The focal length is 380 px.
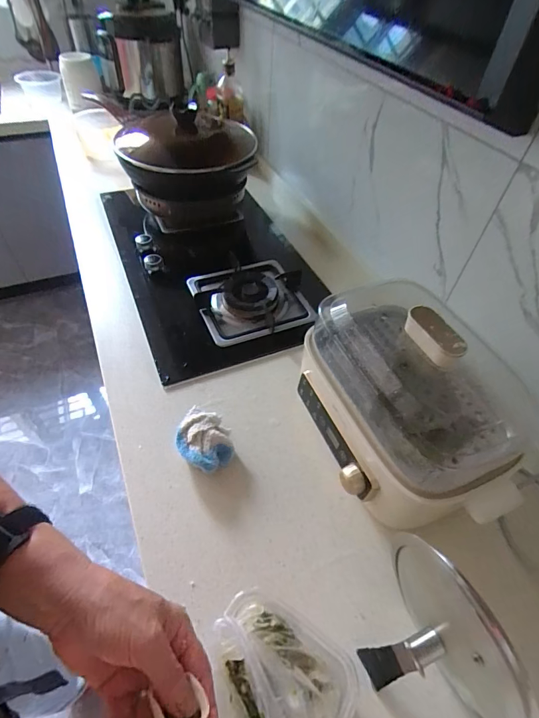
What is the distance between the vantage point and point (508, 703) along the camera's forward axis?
0.344 metres

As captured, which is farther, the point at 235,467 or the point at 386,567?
the point at 235,467

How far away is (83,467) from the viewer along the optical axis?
55.69 inches

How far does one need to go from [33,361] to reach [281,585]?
1670 mm

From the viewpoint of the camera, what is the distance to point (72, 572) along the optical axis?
28.0 cm

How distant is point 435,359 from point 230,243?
82.7 cm

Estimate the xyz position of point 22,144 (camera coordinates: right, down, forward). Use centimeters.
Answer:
(-101.6, -88.2, 155.8)

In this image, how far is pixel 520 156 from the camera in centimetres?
51.2

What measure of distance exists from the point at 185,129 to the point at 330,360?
78.9 cm

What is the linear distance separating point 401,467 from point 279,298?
0.472 meters

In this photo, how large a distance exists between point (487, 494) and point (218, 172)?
2.720 ft

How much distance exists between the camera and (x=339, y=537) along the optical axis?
52.6 centimetres

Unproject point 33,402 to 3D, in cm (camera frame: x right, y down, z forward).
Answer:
(-106.1, 19.6, 170.0)

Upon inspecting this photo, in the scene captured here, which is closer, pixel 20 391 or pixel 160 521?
pixel 160 521

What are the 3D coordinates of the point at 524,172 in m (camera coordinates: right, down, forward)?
(0.342, -0.250, 0.506)

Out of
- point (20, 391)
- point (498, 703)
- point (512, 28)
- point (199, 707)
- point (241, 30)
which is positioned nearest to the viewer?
point (199, 707)

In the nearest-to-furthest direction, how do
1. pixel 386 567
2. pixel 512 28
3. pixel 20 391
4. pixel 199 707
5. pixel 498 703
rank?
pixel 199 707 → pixel 498 703 → pixel 512 28 → pixel 386 567 → pixel 20 391

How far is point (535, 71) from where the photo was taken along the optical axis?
1.396ft

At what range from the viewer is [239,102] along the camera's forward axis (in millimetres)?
1192

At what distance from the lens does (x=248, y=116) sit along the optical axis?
1.196m

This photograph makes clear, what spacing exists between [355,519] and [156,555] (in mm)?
276

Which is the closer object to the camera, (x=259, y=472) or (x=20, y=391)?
(x=259, y=472)

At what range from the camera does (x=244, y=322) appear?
0.786m
